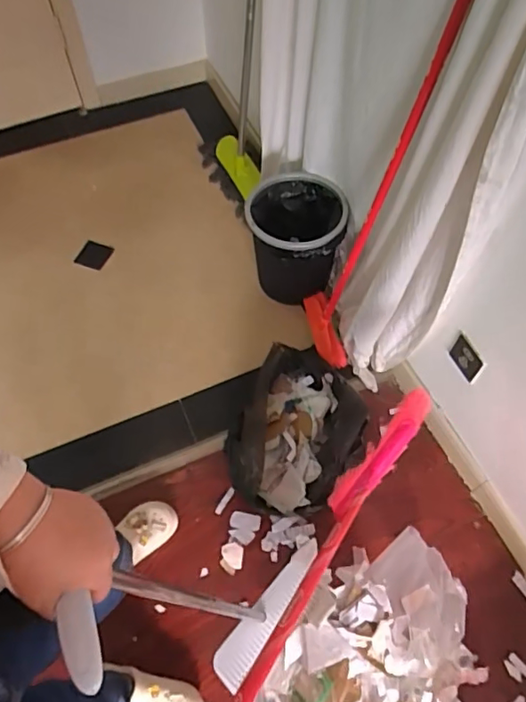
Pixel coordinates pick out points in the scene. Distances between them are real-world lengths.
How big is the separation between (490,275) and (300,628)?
72.4 centimetres

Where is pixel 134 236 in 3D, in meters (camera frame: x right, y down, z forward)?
(-0.413, -0.370, 1.706)

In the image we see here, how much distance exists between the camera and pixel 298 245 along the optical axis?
1.339m

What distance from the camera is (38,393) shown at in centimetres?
158.7

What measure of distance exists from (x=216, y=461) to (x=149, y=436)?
20.0cm

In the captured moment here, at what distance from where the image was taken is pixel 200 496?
1.321 metres

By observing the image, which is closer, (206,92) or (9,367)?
(9,367)

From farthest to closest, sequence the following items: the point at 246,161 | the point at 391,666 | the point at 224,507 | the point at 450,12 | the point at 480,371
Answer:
the point at 246,161, the point at 224,507, the point at 480,371, the point at 391,666, the point at 450,12

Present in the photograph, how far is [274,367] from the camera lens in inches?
55.48

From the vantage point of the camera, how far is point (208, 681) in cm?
111.0

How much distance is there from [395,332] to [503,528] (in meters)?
0.523

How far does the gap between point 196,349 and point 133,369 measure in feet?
0.658

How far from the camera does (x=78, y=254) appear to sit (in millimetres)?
1706

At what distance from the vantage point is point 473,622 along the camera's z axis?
114.3 centimetres

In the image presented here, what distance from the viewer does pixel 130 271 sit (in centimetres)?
169.9

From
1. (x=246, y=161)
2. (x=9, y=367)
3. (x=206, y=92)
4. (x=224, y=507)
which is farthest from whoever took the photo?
(x=206, y=92)

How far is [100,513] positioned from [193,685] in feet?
2.807

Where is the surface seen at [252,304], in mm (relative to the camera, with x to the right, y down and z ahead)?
(-34, -143, 1632)

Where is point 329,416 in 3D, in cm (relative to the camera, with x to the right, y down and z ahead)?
(16.4, 16.2, 130.2)

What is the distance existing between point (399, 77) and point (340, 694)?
111.6 cm

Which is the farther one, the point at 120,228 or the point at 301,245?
the point at 120,228

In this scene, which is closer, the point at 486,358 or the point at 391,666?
the point at 391,666

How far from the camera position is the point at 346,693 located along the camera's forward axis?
88.2 centimetres
